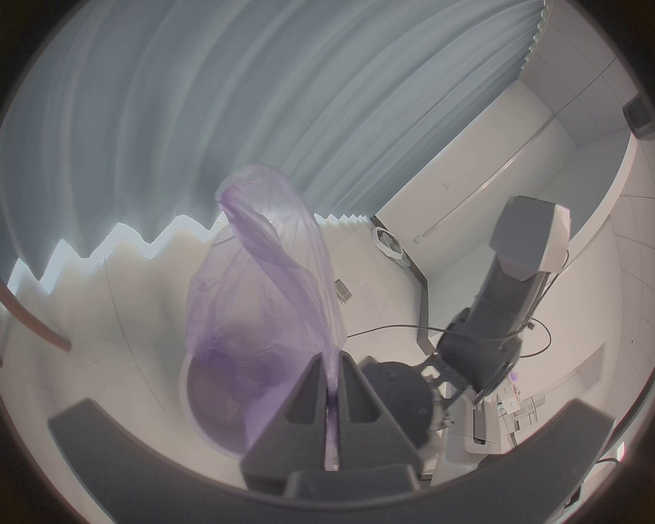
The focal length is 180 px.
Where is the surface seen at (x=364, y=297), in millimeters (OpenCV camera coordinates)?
(222, 209, 1022)

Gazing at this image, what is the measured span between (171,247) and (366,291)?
1.00m

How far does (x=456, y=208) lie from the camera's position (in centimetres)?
167.5

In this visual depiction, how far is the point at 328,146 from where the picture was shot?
64.5cm

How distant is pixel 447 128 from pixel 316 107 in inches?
61.37

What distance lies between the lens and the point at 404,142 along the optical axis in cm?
92.5

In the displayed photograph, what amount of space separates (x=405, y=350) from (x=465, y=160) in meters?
2.05

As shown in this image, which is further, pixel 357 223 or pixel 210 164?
pixel 357 223

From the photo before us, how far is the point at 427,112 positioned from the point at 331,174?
71.6 cm

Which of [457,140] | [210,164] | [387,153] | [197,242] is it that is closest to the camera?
[210,164]

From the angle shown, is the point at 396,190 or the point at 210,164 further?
the point at 396,190

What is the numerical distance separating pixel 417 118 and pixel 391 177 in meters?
0.64

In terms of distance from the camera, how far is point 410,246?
205.0 centimetres

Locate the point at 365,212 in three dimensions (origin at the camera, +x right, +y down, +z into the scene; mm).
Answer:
(402, -526, 1799)

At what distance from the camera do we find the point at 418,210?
1.89 metres

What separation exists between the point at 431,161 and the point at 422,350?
6.350 ft

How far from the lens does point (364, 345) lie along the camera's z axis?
0.77m

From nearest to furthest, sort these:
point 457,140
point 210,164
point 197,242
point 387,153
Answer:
point 210,164 → point 197,242 → point 387,153 → point 457,140

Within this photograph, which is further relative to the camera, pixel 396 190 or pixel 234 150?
pixel 396 190

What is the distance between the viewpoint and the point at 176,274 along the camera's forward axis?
43.0 cm

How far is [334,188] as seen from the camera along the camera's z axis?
0.96 meters

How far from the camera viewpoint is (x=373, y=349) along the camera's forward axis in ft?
2.60

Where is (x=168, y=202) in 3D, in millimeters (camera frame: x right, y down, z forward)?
(-455, -171, 383)
